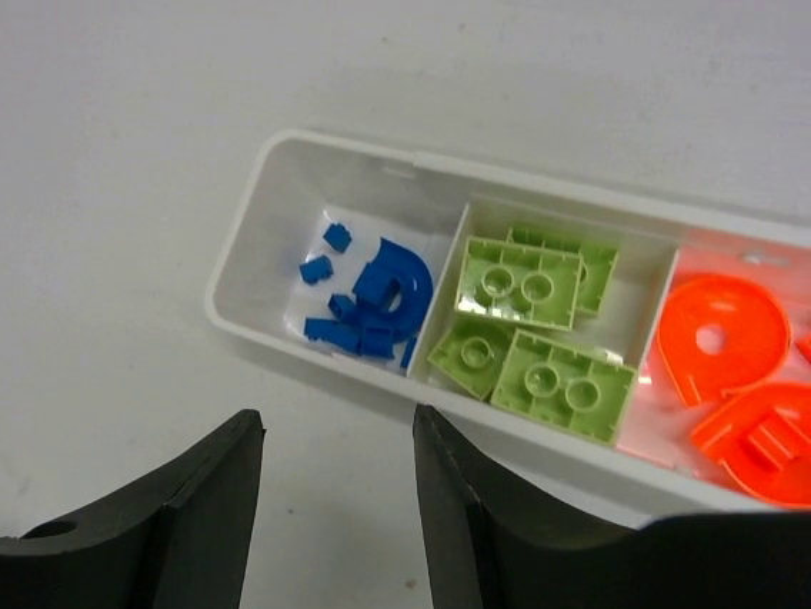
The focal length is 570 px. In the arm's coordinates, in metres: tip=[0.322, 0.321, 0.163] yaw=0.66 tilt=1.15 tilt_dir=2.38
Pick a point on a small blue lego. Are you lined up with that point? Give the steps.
Small blue lego: pixel (336, 235)
Spot straight below the gripper: (437, 452)
Error right in the picture ≈ -0.043 m
Error up in the picture ≈ 0.112 m
Picture right, in the arm's axes = (cos(yaw), sin(yaw)) = (cos(0.66), sin(0.66)) = (0.790, 0.613)
Picture up, in the arm's axes = (-sin(yaw), cos(yaw)) = (-0.613, 0.790)
Move = error right * picture right + error up * picture up = -0.043 * (0.790, 0.613) + 0.112 * (-0.613, 0.790) = (-0.103, 0.062) m
New position = tip + move = (0.322, 0.321) + (-0.103, 0.062) = (0.219, 0.383) m
Length of the move = sqrt((-0.103)^2 + 0.062^2) = 0.120 m
Lined up (within 0.02 m)? 0.120 >= 0.02, so no
